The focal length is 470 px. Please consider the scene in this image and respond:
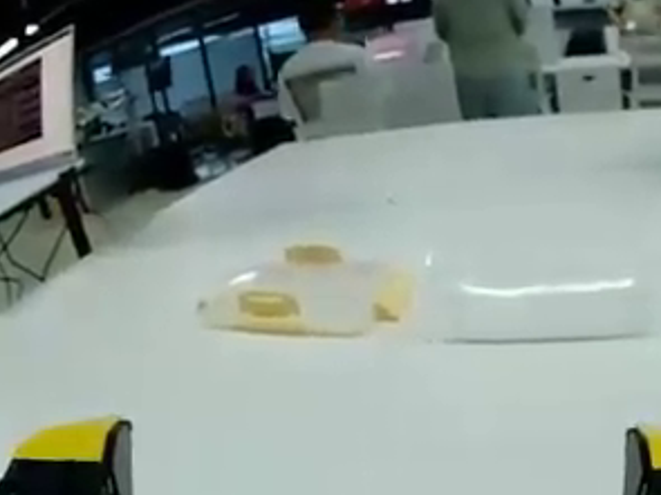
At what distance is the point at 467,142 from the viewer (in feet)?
3.097

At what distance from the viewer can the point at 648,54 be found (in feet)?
7.538

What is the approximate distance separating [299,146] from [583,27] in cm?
470.2

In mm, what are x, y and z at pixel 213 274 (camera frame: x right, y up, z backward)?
(-139, -33, -554)

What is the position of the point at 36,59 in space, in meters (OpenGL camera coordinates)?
(-0.574, 0.349, -0.735)

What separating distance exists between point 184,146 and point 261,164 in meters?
4.056

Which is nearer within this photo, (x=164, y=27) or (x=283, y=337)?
(x=283, y=337)

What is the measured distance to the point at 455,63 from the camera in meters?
2.447

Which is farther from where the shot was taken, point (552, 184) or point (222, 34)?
point (222, 34)

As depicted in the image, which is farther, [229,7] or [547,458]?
[229,7]

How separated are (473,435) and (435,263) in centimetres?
23.5

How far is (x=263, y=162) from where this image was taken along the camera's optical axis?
1.197 meters

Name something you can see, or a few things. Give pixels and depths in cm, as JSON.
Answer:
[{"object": "table", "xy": [574, 437], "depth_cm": 22.0}, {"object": "container", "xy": [305, 292], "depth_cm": 42.2}]

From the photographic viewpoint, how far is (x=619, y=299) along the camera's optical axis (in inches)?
12.67

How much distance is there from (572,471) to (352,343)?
19.7 cm

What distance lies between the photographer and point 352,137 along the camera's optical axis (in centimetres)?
126.2

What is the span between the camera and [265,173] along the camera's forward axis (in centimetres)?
106.0

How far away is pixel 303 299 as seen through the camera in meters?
0.409
